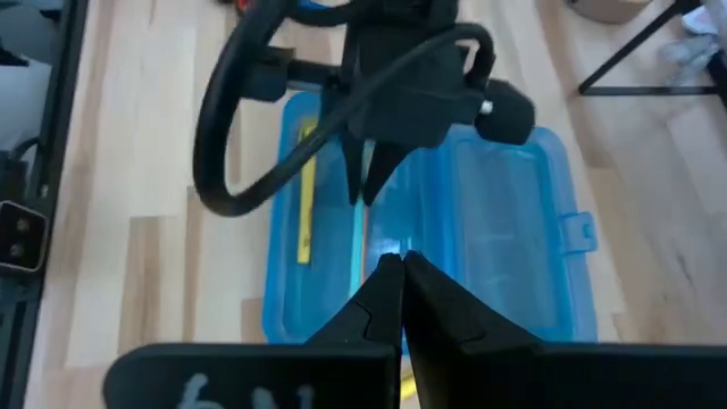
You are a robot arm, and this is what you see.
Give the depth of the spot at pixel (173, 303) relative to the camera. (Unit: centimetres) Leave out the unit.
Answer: 28.5
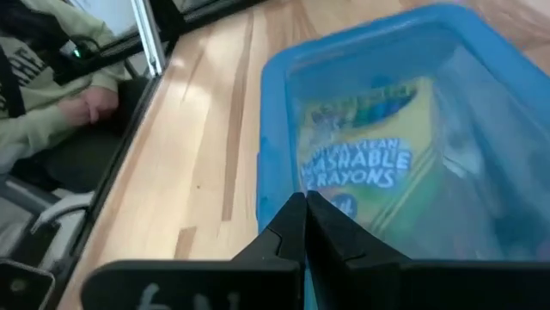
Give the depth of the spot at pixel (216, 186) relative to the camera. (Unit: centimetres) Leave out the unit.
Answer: 23.0
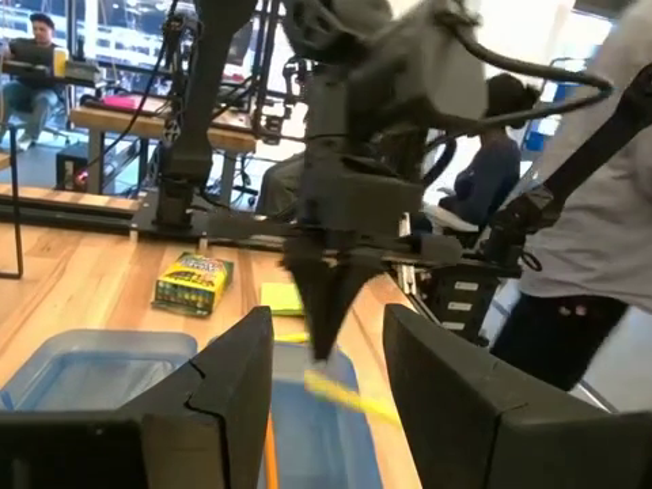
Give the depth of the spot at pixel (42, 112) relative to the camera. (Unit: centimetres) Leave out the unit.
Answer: 339.8
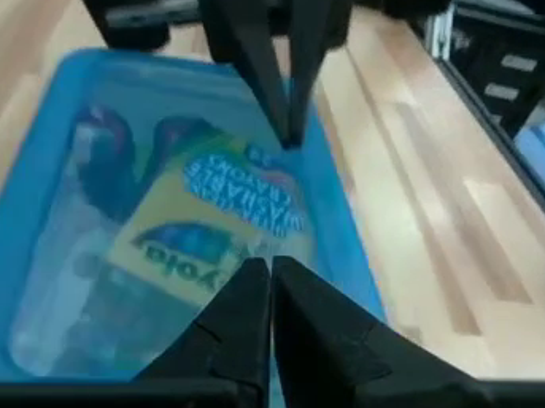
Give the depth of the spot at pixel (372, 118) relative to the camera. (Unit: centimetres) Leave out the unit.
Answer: 42.4
